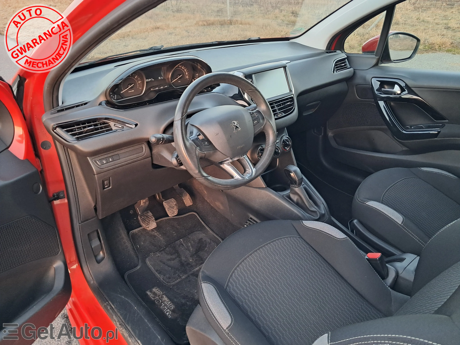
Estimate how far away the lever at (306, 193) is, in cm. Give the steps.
Edge pixels: (285, 167), (328, 223)
Physical size ≈ 26.8 cm
Size in the image = √((328 − 285)² + (223 − 167)²) = 71 px
Focal length ≈ 360 px
Distance from the camera = focal length × physical size / size in the image = 360 × 26.8 / 71 = 135.9 cm
